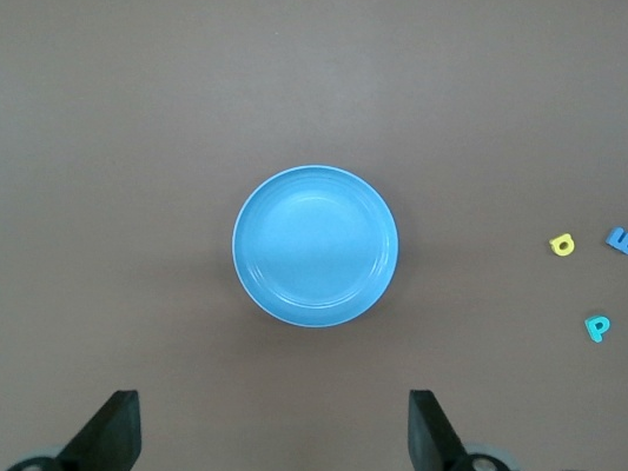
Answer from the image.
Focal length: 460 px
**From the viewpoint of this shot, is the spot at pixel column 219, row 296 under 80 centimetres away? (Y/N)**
Y

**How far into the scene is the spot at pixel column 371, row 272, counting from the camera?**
56.3 centimetres

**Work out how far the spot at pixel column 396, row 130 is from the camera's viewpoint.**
54.8 centimetres

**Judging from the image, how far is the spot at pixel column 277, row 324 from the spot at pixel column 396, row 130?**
28.4 centimetres

